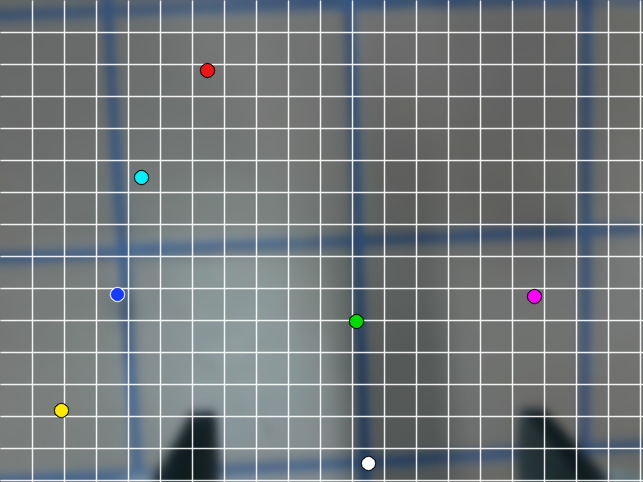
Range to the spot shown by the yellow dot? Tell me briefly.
Looks like 519 mm.
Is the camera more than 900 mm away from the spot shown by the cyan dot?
no
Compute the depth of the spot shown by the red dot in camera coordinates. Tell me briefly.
Maybe 499 mm.
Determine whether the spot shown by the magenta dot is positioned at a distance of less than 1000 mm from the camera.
yes
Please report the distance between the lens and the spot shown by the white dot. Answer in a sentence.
It's roughly 530 mm from the lens.
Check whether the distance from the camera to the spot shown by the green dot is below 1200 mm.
yes
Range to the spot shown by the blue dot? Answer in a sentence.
I'd say 512 mm.
